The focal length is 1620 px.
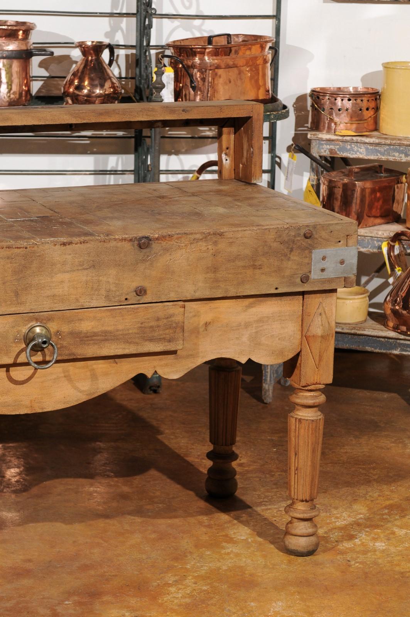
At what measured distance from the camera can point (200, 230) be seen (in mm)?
3673

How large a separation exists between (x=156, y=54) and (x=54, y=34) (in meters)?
0.44

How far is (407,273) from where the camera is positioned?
5559mm

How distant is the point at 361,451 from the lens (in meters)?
5.55

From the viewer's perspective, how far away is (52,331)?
3545 mm

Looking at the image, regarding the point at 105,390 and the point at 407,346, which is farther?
the point at 407,346

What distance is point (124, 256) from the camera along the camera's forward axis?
140 inches

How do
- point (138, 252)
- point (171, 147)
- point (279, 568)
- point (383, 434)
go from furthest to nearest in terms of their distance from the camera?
1. point (171, 147)
2. point (383, 434)
3. point (279, 568)
4. point (138, 252)

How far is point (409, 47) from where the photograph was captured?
6941mm

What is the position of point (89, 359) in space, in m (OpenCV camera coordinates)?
(-0.26, 0.12, 3.71)

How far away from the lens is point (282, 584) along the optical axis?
4.09m

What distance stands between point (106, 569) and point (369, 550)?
2.40 feet

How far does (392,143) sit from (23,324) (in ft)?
9.57

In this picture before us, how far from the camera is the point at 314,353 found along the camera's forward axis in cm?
406

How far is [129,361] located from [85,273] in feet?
1.06

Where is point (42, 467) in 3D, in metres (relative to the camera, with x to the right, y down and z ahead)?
(-0.53, 0.52, 5.30)

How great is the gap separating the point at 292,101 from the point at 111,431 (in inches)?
79.2

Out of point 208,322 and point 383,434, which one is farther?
point 383,434

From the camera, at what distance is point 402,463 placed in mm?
5383

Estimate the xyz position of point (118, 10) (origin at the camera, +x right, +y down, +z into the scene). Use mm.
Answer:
(-354, -1226, 6672)

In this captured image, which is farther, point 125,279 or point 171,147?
point 171,147

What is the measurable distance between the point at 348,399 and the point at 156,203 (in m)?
2.40

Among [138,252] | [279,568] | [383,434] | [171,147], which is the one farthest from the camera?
[171,147]
